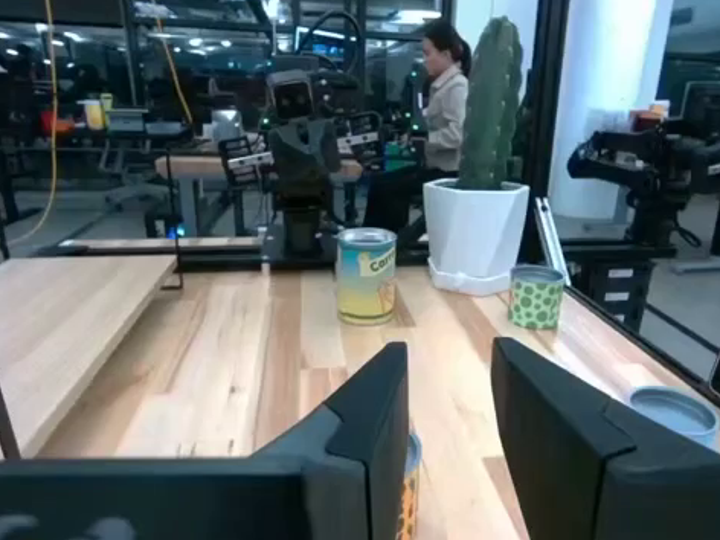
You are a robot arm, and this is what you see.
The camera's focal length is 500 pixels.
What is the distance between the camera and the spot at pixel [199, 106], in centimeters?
335.8
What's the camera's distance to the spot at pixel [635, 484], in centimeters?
5.0
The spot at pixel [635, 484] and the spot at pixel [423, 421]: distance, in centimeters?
36.5
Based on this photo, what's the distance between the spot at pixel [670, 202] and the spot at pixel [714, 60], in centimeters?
387.6
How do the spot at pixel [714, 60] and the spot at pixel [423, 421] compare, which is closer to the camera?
spot at pixel [423, 421]
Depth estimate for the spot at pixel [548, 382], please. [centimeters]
7.9
